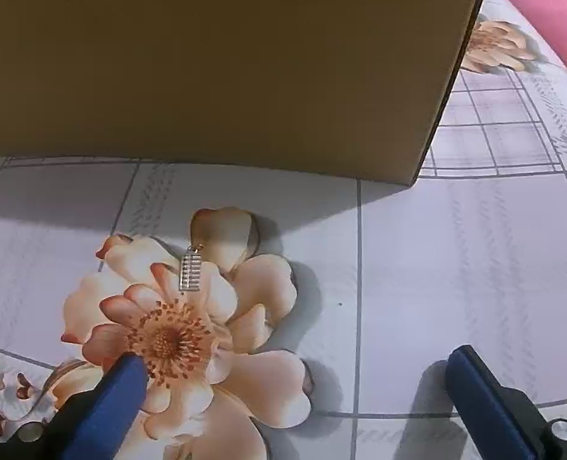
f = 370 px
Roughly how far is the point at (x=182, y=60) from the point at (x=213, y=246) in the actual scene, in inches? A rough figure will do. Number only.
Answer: 3
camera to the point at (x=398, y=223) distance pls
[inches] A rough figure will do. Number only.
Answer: 6
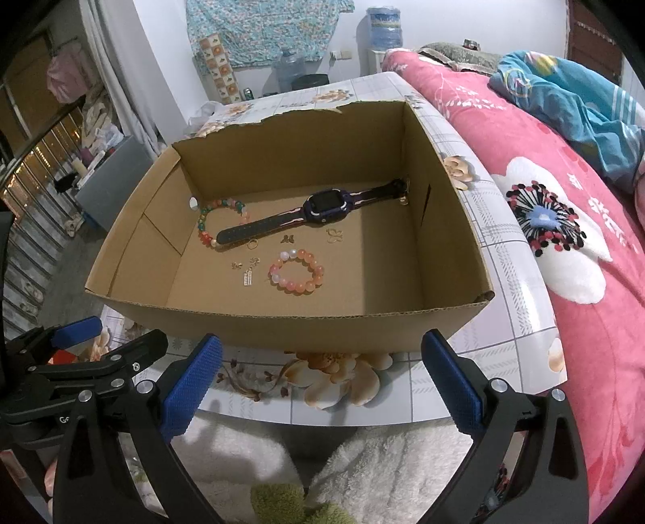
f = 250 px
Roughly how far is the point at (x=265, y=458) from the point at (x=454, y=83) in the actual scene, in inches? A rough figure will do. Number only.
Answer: 32
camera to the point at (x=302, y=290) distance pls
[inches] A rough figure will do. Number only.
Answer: 9
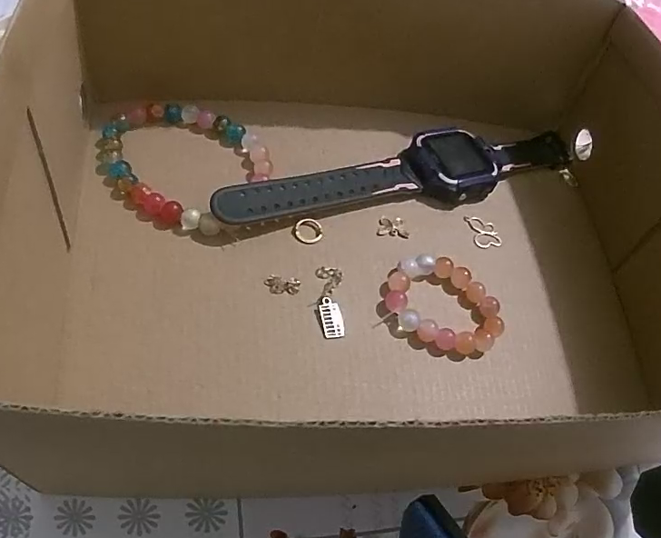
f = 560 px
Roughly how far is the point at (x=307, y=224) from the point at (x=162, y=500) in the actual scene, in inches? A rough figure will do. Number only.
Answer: 6
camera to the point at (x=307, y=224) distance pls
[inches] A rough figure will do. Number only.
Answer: 10
